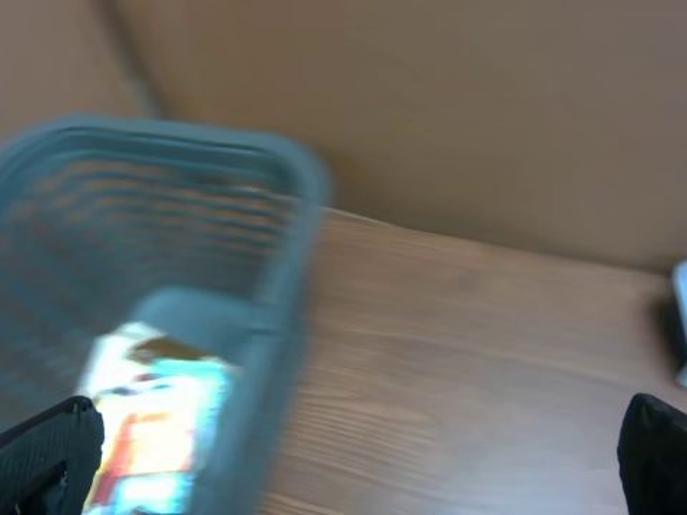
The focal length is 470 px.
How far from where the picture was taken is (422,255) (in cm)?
65.3

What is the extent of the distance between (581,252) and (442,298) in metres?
0.205

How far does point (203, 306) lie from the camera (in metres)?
0.584

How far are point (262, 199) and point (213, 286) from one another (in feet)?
0.647

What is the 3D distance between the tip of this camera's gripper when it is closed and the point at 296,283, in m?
0.224

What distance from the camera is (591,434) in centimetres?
9.0

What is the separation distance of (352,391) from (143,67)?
19.52 inches

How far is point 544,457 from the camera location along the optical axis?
0.493 meters

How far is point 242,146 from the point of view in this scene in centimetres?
38.9

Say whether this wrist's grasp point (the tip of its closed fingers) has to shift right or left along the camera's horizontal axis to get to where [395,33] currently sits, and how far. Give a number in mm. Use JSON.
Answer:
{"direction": "right", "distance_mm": 52}

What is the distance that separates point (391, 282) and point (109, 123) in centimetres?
38.0

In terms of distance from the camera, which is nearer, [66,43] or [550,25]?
[550,25]

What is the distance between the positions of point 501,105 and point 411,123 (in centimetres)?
10.5

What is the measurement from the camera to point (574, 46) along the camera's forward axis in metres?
0.416

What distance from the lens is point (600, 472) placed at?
8.8cm

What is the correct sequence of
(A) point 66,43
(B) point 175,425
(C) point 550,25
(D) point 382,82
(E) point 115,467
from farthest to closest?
1. (A) point 66,43
2. (D) point 382,82
3. (B) point 175,425
4. (E) point 115,467
5. (C) point 550,25

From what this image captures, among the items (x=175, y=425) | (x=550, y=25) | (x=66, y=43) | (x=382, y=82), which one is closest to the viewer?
(x=550, y=25)

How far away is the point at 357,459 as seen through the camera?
19.83 inches

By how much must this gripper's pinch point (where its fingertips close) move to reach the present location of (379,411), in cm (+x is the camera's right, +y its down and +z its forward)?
(4.2, 14.3, 43.8)

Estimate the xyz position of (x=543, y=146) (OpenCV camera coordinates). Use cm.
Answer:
(22.2, -12.3, 51.3)

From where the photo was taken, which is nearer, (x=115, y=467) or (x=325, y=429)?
(x=115, y=467)

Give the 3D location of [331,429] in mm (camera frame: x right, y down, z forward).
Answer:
(-14, 195, 523)

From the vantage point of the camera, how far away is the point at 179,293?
0.592 meters

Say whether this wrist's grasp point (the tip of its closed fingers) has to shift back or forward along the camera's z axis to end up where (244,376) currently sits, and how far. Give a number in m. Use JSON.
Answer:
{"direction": "forward", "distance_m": 0.180}

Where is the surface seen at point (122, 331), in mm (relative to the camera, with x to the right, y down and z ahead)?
(-263, 88, 551)

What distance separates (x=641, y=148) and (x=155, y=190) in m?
0.499

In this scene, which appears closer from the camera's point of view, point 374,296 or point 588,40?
point 588,40
